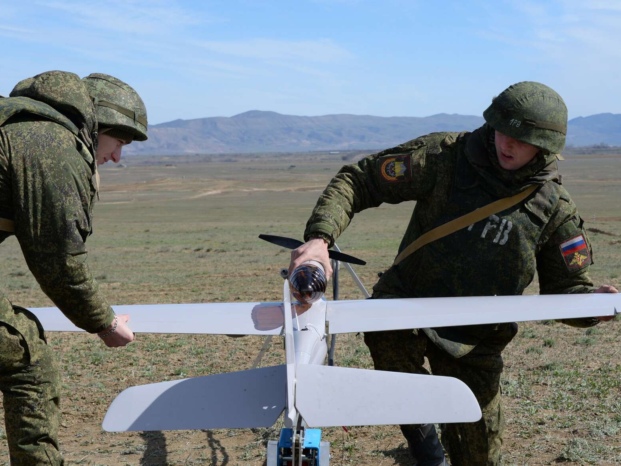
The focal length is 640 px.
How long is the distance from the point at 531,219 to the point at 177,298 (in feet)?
30.1

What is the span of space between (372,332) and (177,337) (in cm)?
556

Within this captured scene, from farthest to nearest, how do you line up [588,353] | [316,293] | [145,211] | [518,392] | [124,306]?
[145,211]
[588,353]
[518,392]
[124,306]
[316,293]

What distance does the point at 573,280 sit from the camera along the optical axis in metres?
4.59

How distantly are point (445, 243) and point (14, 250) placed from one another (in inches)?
863

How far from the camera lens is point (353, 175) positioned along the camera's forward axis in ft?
14.6

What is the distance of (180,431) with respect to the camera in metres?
6.06

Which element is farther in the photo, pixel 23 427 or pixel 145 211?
pixel 145 211

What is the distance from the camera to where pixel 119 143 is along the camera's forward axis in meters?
3.77

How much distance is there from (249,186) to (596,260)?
5568cm

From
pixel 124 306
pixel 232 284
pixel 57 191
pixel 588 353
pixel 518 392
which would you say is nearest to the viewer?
pixel 57 191

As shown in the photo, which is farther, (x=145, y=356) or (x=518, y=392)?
(x=145, y=356)

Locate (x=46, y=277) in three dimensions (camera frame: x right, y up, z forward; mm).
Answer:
(-1265, -212, 3063)

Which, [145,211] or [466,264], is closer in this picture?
[466,264]

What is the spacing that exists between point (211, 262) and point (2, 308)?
598 inches

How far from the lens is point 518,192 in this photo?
4.20 m

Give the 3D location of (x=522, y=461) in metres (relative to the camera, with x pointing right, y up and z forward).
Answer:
(1.69, -1.82, 5.18)

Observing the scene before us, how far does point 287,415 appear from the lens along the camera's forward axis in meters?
3.23

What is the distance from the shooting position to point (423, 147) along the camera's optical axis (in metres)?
4.43

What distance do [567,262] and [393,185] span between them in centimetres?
134

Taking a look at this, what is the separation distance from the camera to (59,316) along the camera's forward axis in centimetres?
486

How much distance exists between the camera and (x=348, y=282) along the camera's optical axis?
47.1 feet

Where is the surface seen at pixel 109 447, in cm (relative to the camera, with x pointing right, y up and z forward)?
(-177, -189, 566)
